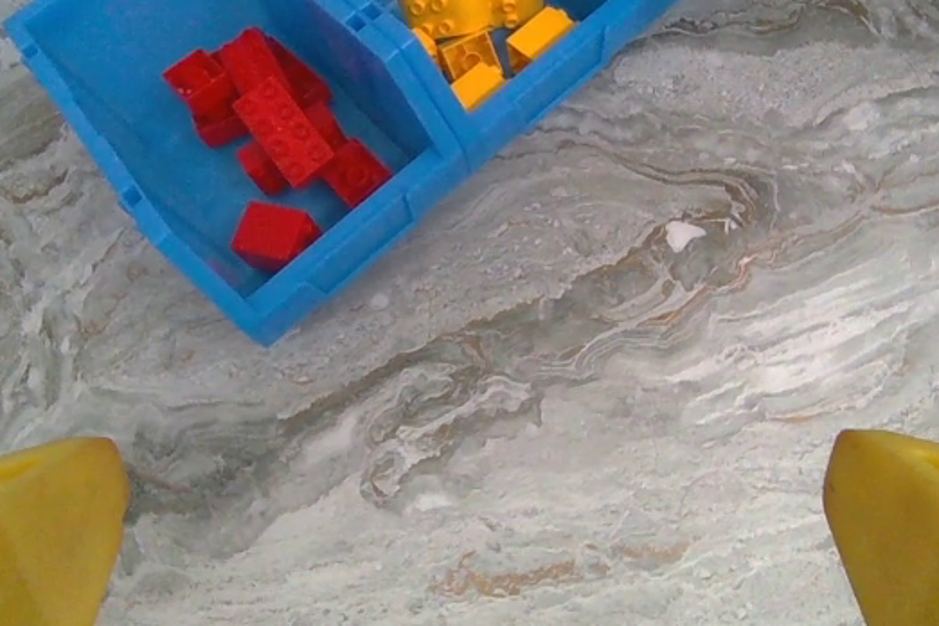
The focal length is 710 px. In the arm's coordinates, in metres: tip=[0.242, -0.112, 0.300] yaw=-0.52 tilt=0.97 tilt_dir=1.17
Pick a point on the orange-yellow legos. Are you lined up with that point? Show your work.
Orange-yellow legos: pixel (470, 0)
Spot straight below the gripper: (572, 567)
Error right in the picture: about -0.038 m
Error up in the picture: about 0.325 m
Picture right, in the arm's axes = (cos(yaw), sin(yaw)) = (cos(-0.52), sin(-0.52)) = (0.868, -0.497)
Picture up, in the arm's axes = (-sin(yaw), cos(yaw)) = (0.497, 0.868)
Move = error right * picture right + error up * picture up = -0.038 * (0.868, -0.497) + 0.325 * (0.497, 0.868) = (0.129, 0.301) m
Target = tip + move = (0.242, -0.112) + (0.129, 0.301) = (0.371, 0.189) m
Length of the move = sqrt(0.129^2 + 0.301^2) = 0.327 m
Lined up (within 0.02 m)? 0.327 >= 0.02, so no
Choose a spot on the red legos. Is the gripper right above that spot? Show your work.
Red legos: pixel (272, 128)
Spot straight below the gripper: (572, 567)
Error right in the picture: about -0.154 m
Error up in the picture: about 0.231 m
Picture right, in the arm's axes = (cos(yaw), sin(yaw)) = (cos(-0.52), sin(-0.52)) = (0.868, -0.497)
Picture up, in the arm's axes = (-sin(yaw), cos(yaw)) = (0.497, 0.868)
Move = error right * picture right + error up * picture up = -0.154 * (0.868, -0.497) + 0.231 * (0.497, 0.868) = (-0.019, 0.277) m
Target = tip + move = (0.242, -0.112) + (-0.019, 0.277) = (0.223, 0.165) m
Length of the move = sqrt((-0.019)^2 + 0.277^2) = 0.278 m
Lined up (within 0.02 m)? 0.278 >= 0.02, so no
